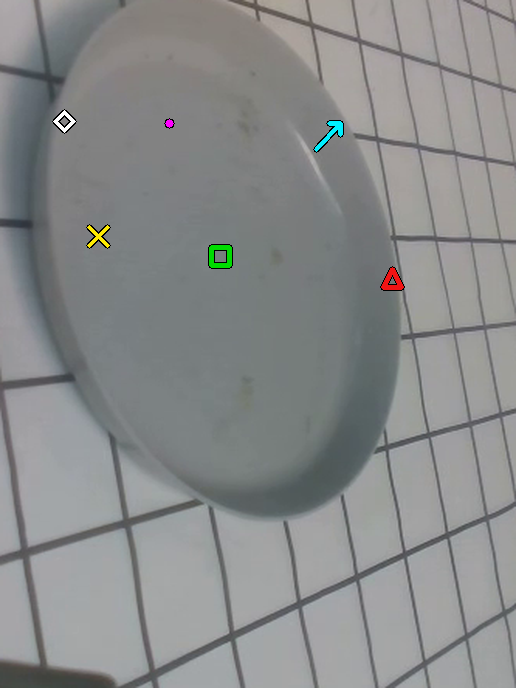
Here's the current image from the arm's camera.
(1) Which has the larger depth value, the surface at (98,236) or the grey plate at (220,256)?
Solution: From the camera's viewpoint, the farther of the surface at (98,236) and the grey plate at (220,256) is the grey plate at (220,256).
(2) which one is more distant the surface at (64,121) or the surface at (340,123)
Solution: From the camera's viewpoint, the farther of the surface at (64,121) and the surface at (340,123) is the surface at (340,123).
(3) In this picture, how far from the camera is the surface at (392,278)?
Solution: The camera is separated from the surface at (392,278) by 427 mm.
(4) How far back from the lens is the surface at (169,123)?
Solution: The camera is separated from the surface at (169,123) by 344 mm.
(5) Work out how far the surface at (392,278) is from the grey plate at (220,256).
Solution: The segment joining the surface at (392,278) and the grey plate at (220,256) has a length of 104 mm.
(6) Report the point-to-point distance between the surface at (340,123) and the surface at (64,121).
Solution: distance from the surface at (340,123) to the surface at (64,121) is roughly 146 mm
